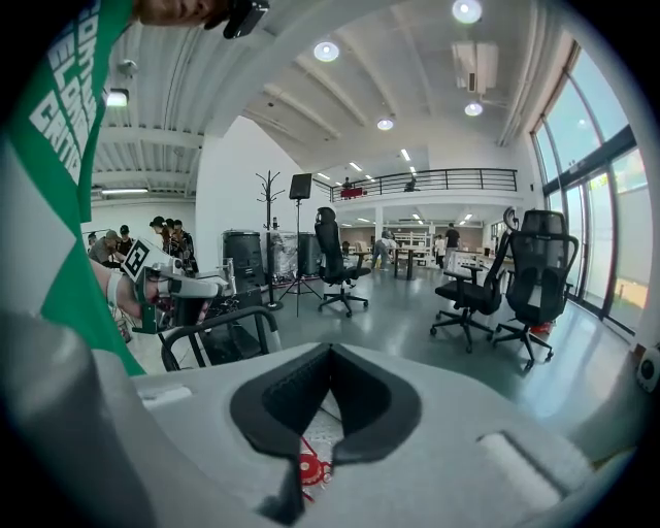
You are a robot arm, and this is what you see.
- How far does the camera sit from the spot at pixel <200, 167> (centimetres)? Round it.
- Measured from the camera, the spot at pixel <200, 167> is 135 cm away.
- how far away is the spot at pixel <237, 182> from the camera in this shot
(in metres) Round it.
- The spot at pixel <237, 182> appears at a camera distance of 1.99 m.
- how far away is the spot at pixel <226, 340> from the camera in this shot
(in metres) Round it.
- The spot at pixel <226, 340> is at a depth of 1.06 m.
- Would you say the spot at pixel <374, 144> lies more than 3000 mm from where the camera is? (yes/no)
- yes
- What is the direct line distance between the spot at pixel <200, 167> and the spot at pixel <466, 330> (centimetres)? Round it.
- The distance of the spot at pixel <200, 167> from the spot at pixel <466, 330> is about 331 cm.
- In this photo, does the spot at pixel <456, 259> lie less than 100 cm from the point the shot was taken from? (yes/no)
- no
